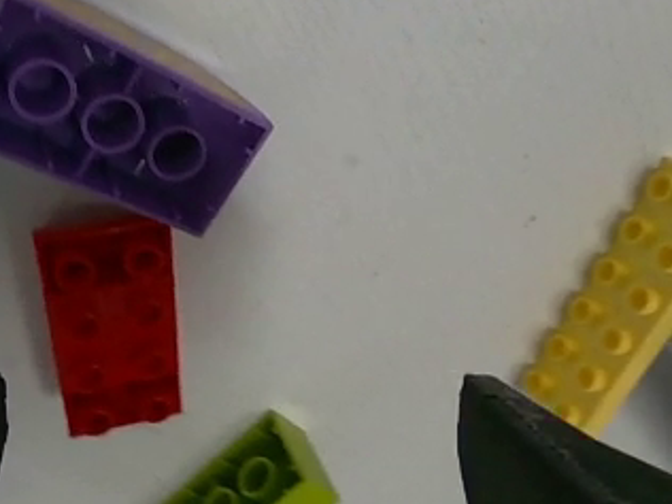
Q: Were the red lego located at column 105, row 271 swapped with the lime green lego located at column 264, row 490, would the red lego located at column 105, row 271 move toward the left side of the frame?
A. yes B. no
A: B. no
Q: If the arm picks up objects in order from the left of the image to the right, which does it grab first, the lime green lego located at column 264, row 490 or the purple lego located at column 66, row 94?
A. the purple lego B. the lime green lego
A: A. the purple lego
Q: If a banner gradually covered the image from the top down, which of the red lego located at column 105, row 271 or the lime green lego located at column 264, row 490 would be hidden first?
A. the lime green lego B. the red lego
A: B. the red lego
